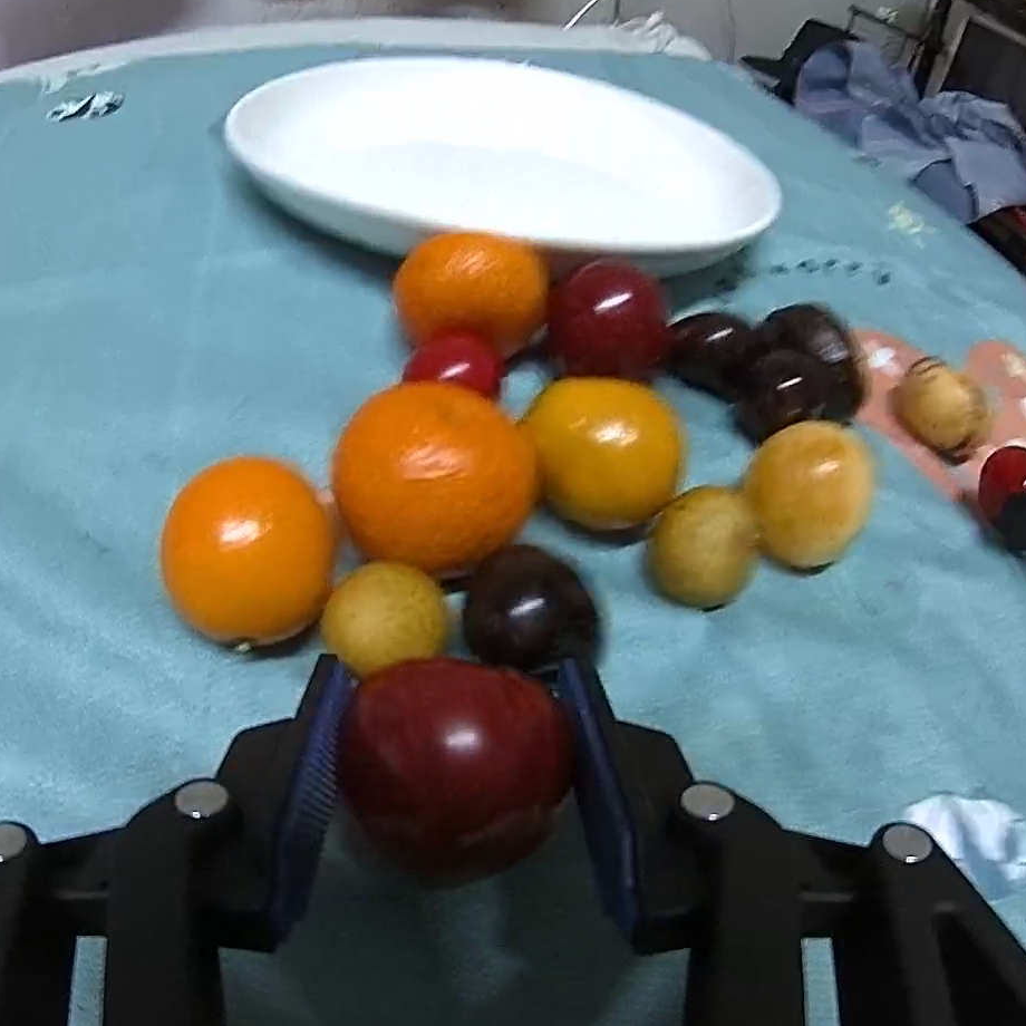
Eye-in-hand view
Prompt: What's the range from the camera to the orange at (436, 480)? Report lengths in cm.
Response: 14 centimeters

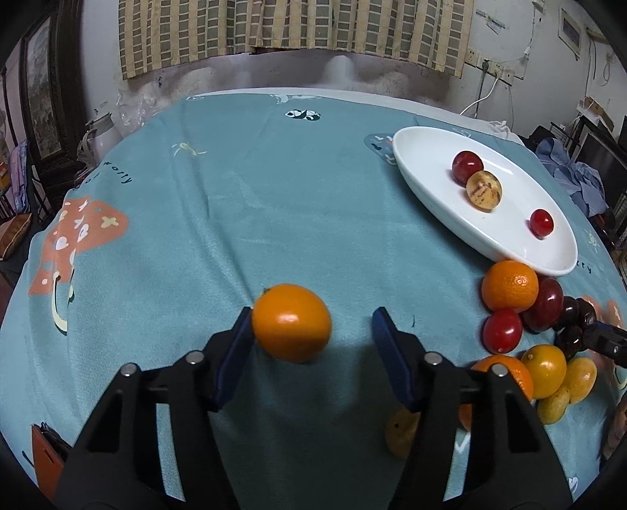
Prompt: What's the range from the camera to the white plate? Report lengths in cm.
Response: 18 centimeters

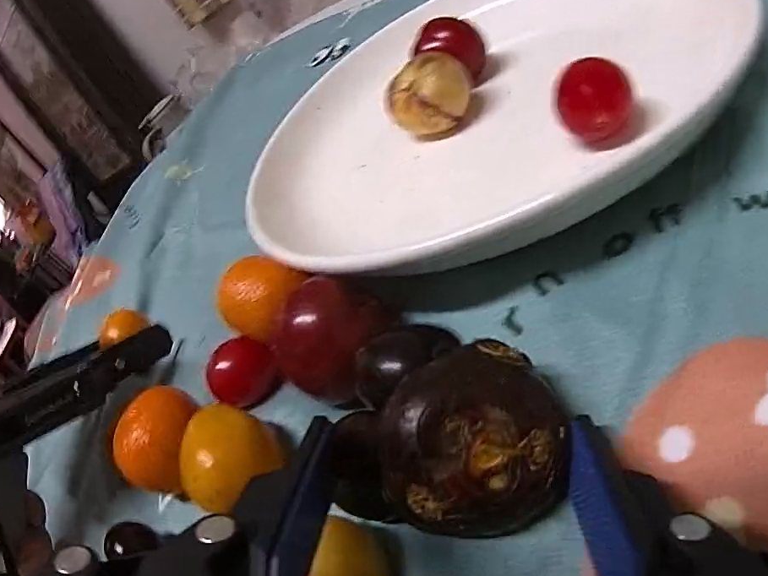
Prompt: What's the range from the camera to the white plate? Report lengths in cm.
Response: 25 centimeters

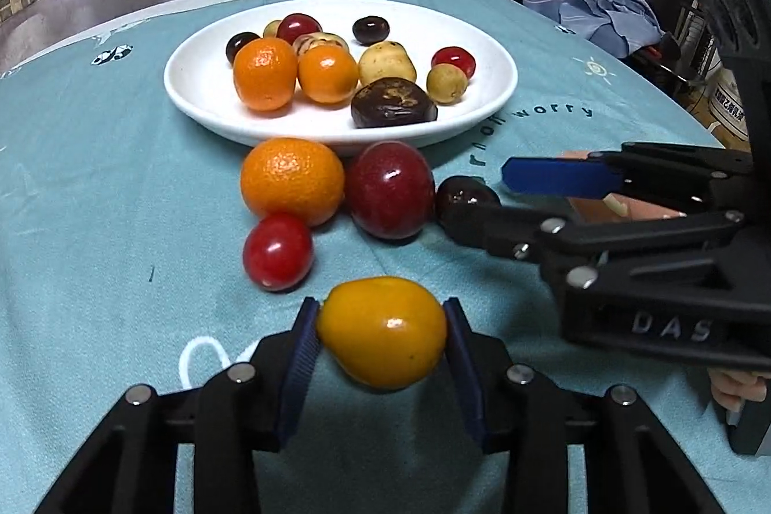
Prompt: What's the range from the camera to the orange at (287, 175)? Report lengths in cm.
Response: 13 centimeters

